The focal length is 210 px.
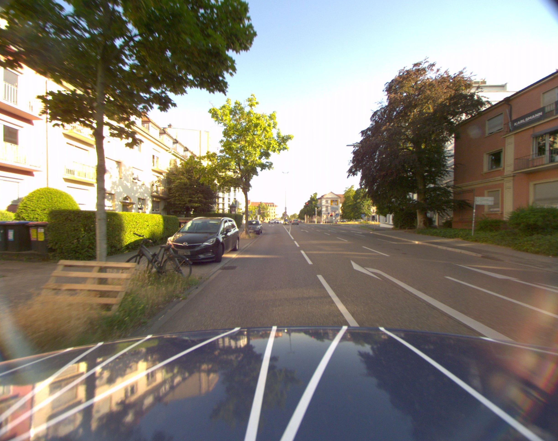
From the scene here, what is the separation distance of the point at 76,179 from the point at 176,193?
12999 millimetres

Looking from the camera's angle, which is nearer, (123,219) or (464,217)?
(123,219)

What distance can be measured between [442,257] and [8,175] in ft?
73.1

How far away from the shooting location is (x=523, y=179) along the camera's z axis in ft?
52.0

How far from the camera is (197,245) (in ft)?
21.6

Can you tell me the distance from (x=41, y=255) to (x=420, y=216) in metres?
28.1

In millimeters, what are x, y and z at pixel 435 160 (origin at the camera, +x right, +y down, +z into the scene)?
(12843, -4901, 17475)

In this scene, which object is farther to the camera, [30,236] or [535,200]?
[535,200]

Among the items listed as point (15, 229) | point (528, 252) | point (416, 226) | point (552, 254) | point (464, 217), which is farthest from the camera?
point (416, 226)

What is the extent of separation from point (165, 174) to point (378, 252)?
2554 cm

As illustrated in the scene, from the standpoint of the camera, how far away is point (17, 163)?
414 inches

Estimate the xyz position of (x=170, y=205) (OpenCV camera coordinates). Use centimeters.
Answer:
(-1355, -185, 2562)

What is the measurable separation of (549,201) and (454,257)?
438 inches

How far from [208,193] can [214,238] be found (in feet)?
65.6

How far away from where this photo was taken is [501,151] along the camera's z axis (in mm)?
18231

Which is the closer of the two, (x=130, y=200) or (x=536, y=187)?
(x=536, y=187)

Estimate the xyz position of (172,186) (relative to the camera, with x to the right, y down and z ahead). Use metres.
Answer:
(-12.29, -3.95, 23.73)

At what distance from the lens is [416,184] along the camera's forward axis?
68.5ft

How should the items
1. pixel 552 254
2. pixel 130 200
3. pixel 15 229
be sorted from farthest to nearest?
pixel 130 200 > pixel 552 254 > pixel 15 229

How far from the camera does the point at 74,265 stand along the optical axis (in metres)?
6.88

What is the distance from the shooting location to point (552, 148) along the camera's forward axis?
14883 mm

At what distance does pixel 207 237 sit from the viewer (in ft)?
23.9

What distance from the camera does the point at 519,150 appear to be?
1610cm
